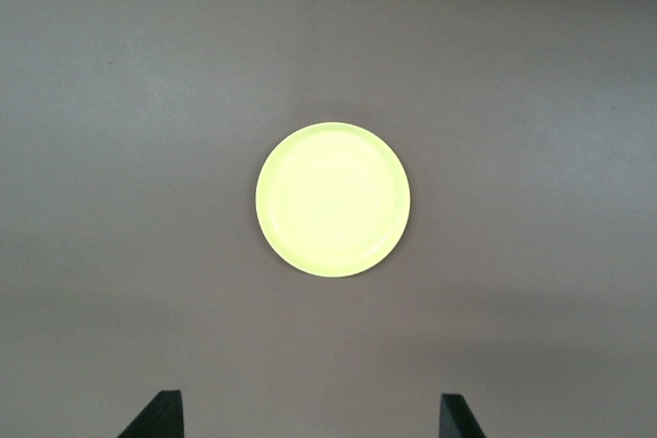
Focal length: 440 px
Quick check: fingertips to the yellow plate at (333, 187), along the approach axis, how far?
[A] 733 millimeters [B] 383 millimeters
B

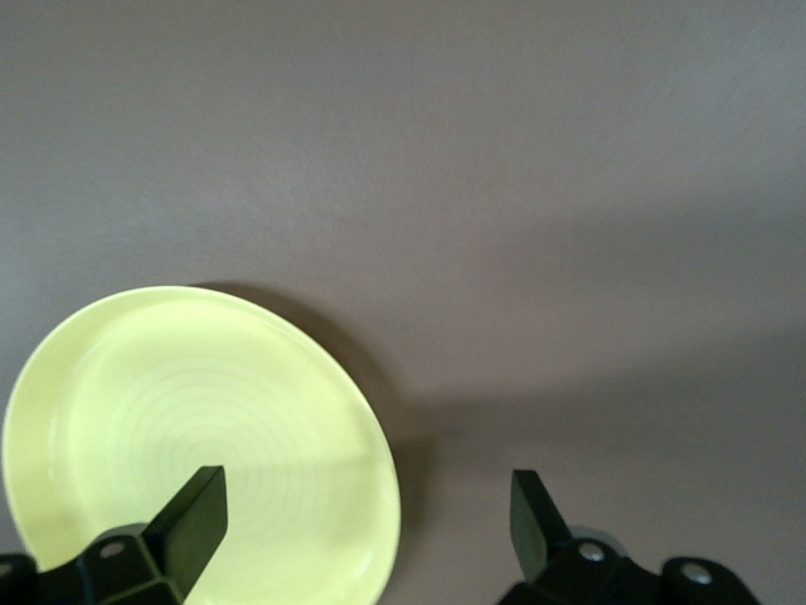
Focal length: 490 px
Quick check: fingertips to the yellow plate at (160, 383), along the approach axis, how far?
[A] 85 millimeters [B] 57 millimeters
B

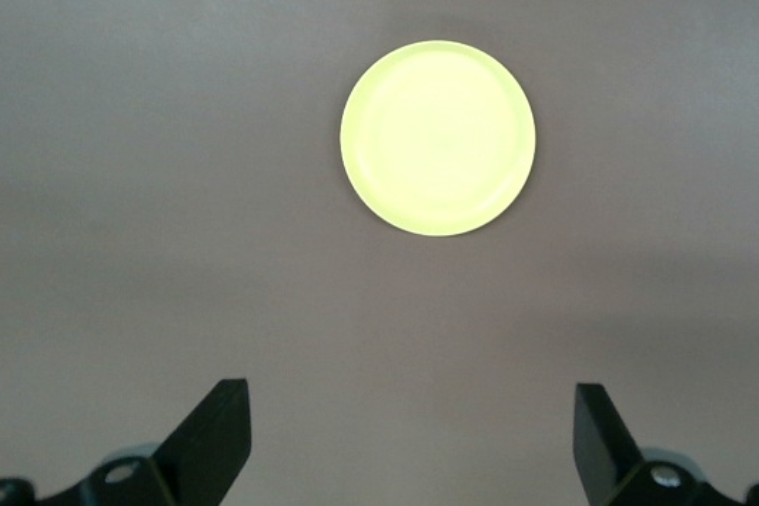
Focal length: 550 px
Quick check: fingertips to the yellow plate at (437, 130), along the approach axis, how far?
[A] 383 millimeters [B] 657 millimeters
A

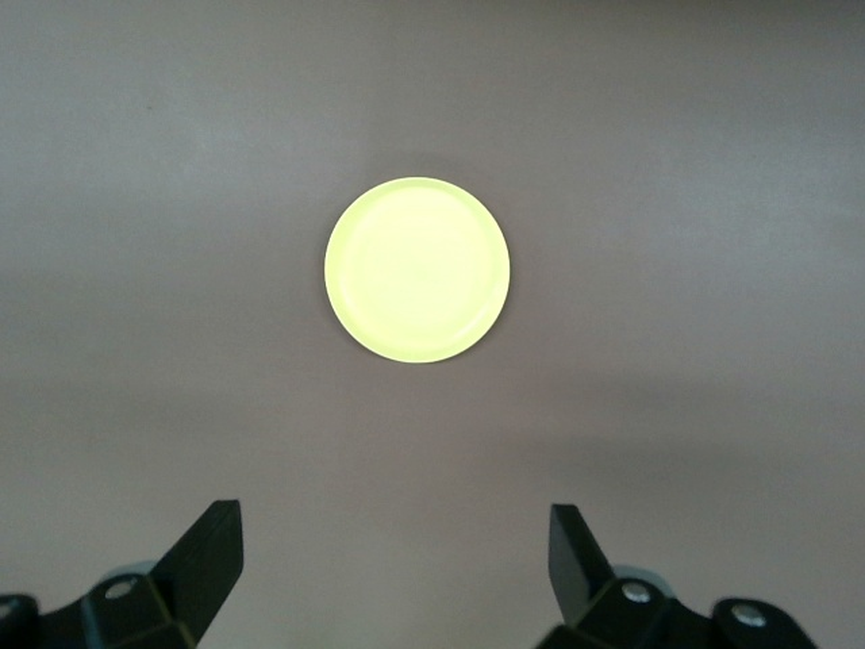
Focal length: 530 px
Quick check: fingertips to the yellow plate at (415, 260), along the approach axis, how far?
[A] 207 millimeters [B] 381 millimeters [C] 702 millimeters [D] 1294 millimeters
B

